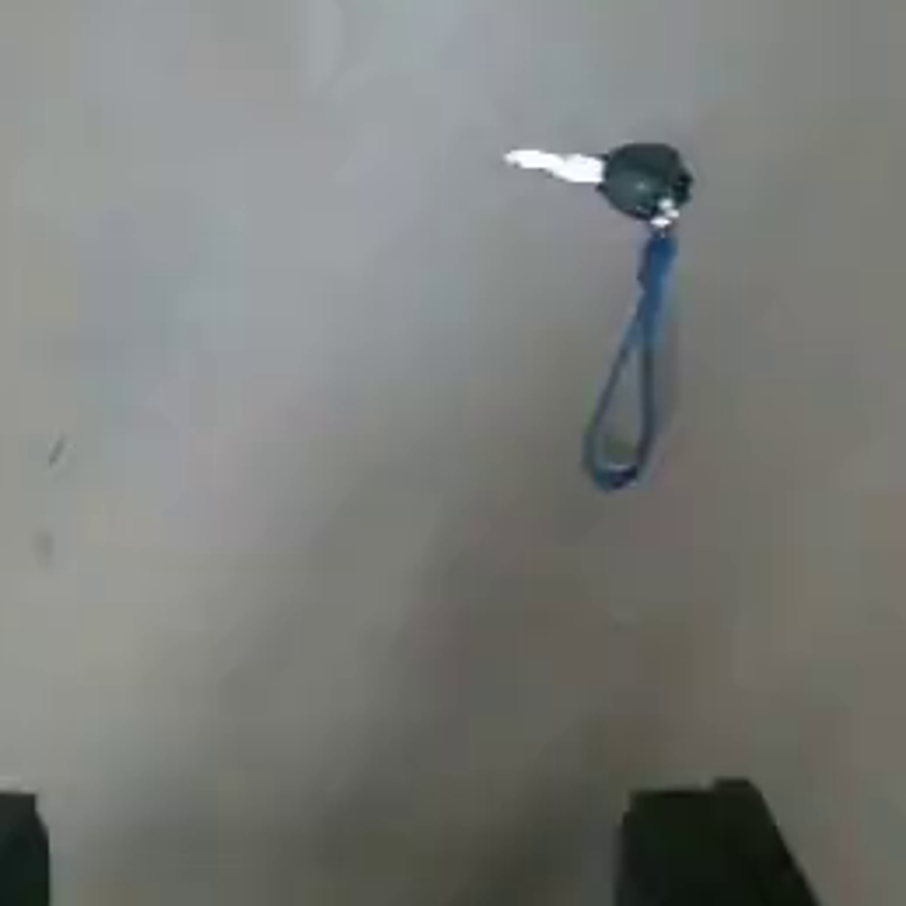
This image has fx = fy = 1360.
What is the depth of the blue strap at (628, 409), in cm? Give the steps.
True size ≈ 8.2 cm
Opposite edges: (603, 489), (670, 279)
Apparent size = sqrt((670 - 603)^2 + (489 - 279)^2) = 220 px
Distance = focal length * true size / apparent size = 1360 * 8.2 / 220 = 50.7 cm
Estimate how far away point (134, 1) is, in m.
0.488
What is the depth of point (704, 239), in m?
0.498
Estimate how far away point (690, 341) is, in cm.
50.3
